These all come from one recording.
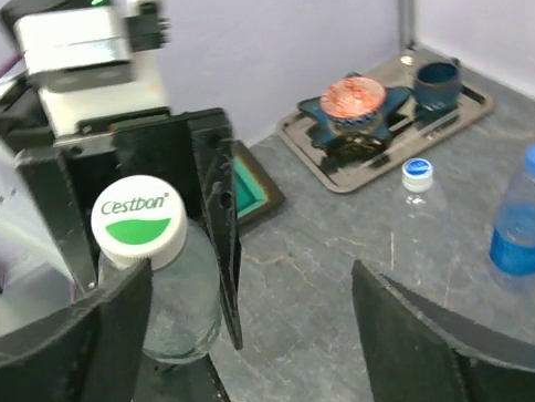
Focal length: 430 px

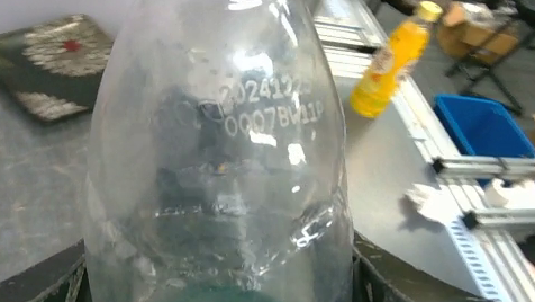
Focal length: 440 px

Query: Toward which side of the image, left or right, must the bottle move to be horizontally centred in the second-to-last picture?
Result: left
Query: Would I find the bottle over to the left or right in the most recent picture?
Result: right
